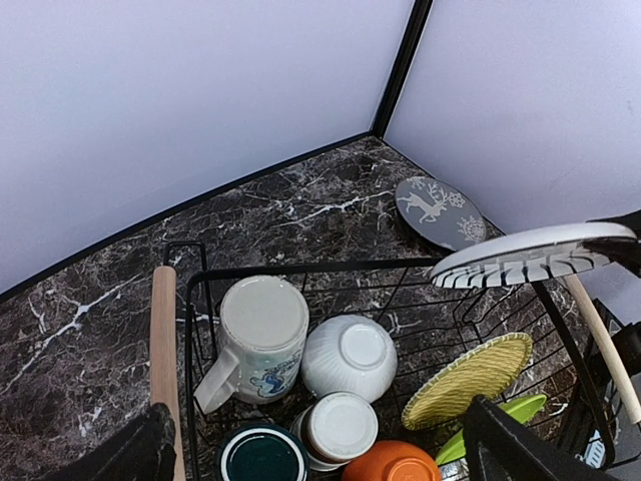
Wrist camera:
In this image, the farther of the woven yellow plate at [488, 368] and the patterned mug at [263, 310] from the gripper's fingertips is the woven yellow plate.
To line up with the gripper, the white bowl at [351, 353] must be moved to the left in this image.
